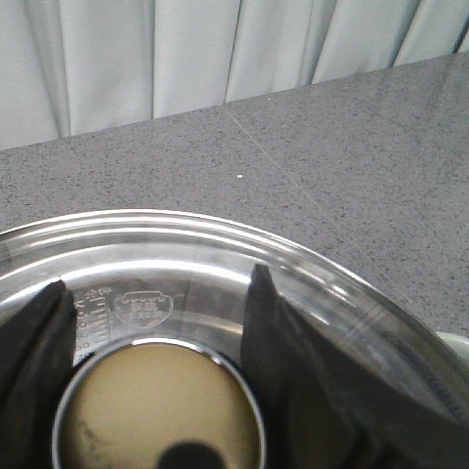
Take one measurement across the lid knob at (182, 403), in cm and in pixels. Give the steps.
True size ≈ 3.9 cm
Edges: (60, 403), (257, 403)
Size in the image = 257 - 60 = 197 px
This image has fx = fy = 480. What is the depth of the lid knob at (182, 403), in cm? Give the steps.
Distance from the camera = focal length · true size / size in the image = 480 · 3.9 / 197 = 9.5 cm
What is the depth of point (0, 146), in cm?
47.8
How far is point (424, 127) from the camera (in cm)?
54.6
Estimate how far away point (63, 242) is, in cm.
19.5
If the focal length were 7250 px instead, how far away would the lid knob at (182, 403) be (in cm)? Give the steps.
Distance from the camera = focal length · true size / size in the image = 7250 · 3.9 / 197 = 143.5 cm
